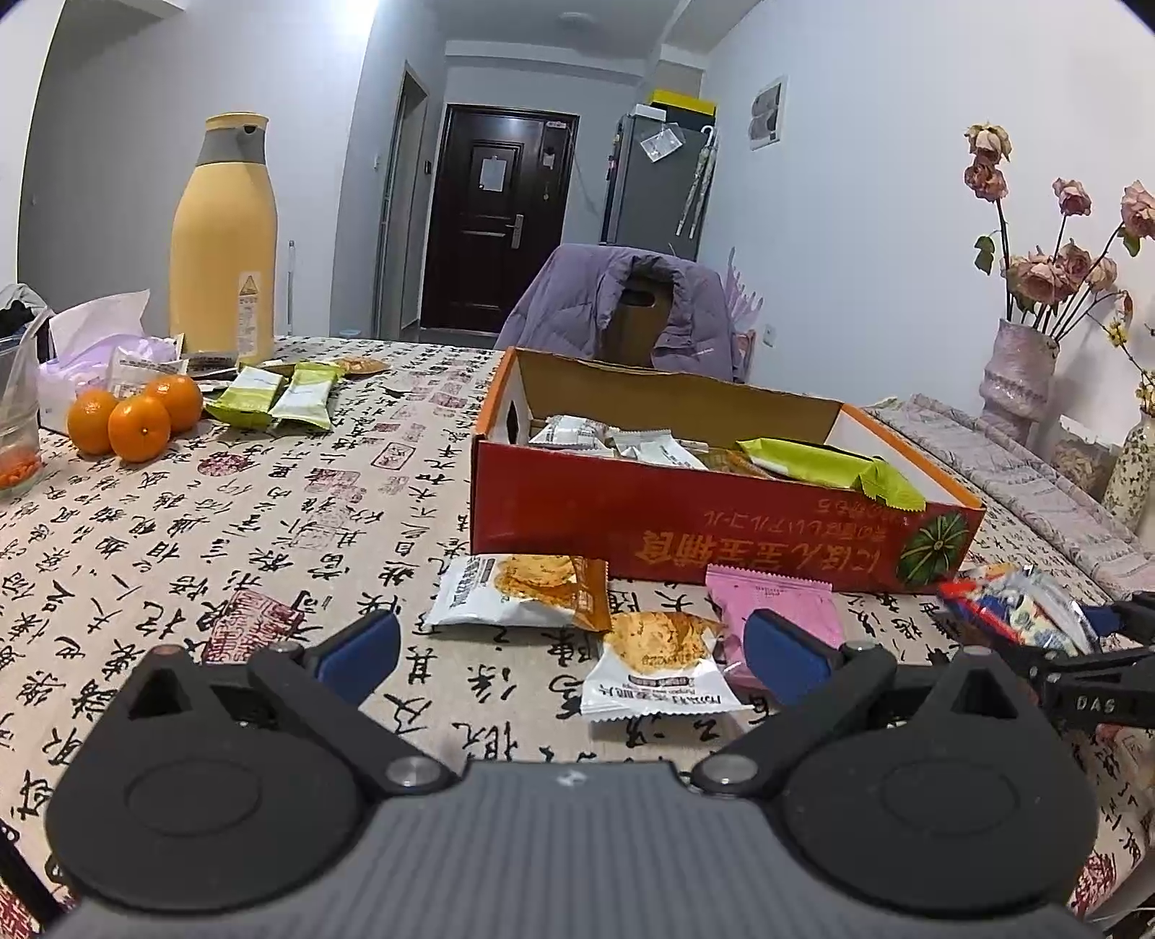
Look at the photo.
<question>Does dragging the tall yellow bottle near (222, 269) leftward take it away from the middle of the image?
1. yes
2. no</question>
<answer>1</answer>
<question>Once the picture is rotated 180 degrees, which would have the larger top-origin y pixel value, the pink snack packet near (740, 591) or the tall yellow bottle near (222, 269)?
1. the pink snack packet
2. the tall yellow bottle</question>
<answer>2</answer>
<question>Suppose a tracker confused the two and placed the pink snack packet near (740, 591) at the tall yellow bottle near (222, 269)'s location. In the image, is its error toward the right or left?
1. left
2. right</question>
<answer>1</answer>
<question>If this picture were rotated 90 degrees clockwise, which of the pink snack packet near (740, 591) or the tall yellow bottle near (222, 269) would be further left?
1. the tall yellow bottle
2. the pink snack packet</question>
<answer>2</answer>
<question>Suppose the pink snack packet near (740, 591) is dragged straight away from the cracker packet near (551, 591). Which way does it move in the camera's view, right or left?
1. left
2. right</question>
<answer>2</answer>
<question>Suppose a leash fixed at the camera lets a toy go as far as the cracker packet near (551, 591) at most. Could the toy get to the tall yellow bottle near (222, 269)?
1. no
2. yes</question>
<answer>1</answer>
